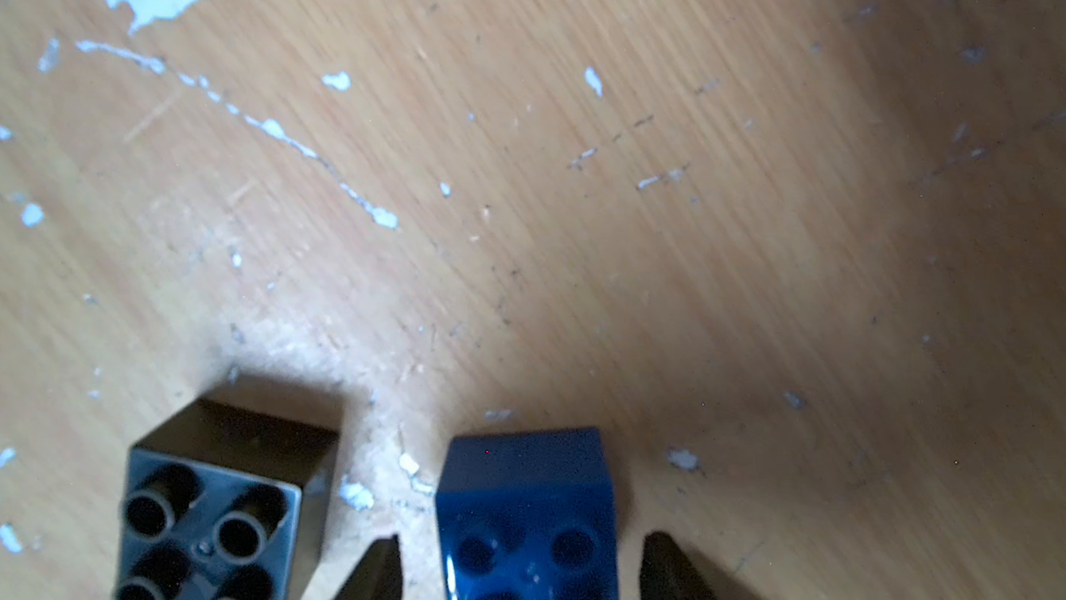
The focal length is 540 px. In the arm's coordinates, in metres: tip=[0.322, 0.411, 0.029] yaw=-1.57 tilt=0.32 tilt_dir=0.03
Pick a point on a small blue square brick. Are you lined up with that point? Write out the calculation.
Small blue square brick: at (526, 488)
Where the gripper would land: (510, 566)
Gap right in the picture ~ 0.003 m
Gap up in the picture ~ 0.014 m
Picture right, in the arm's axes = (cos(yaw), sin(yaw)) = (cos(-1.57), sin(-1.57)) = (0.001, -1.000)
Picture up, in the arm's axes = (-sin(yaw), cos(yaw)) = (1.000, 0.001)
Move = gap right * picture right + gap up * picture up = 0.003 * (0.001, -1.000) + 0.014 * (1.000, 0.001) = (0.014, -0.003) m
Target = tip + move = (0.322, 0.411) + (0.014, -0.003) = (0.336, 0.408) m
Length of the move = sqrt(0.014**2 + (-0.003)**2) = 0.014 m
Lined up (within 0.02 m)? 0.014 < 0.02, so yes
